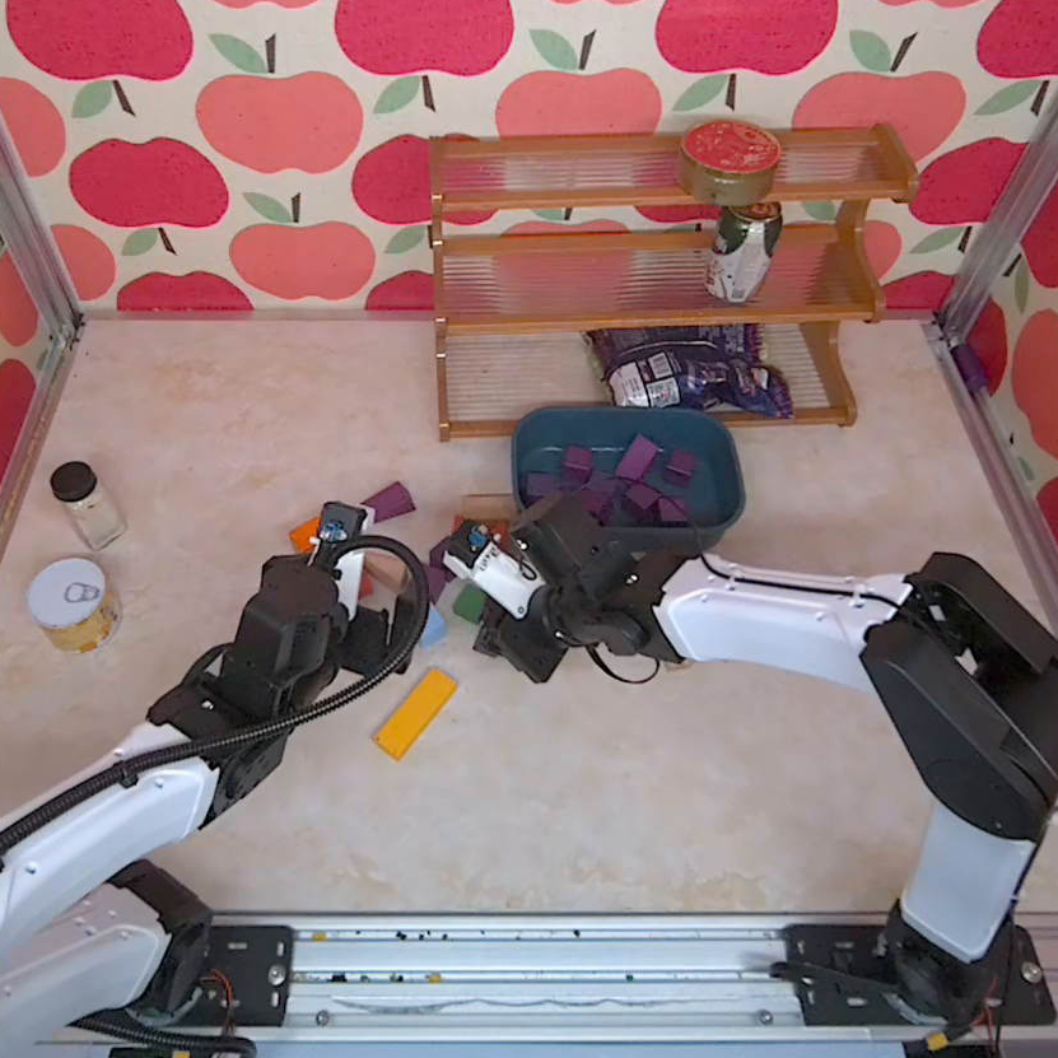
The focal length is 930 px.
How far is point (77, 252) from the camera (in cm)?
120.1
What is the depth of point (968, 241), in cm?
118.4
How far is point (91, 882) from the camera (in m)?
0.52
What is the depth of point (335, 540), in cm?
72.5
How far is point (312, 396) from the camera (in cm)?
116.2
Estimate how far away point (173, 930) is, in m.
0.65
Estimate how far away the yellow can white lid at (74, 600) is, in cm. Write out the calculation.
Actual size ≈ 10.0 cm
Opposite edges: (38, 565), (109, 636)
Size in the image = √((109 − 38)² + (636 − 565)²) = 100 px
Distance from the camera = focal length × actual size ÷ size in the image = 930 × 10.0 ÷ 100 = 93.0 cm
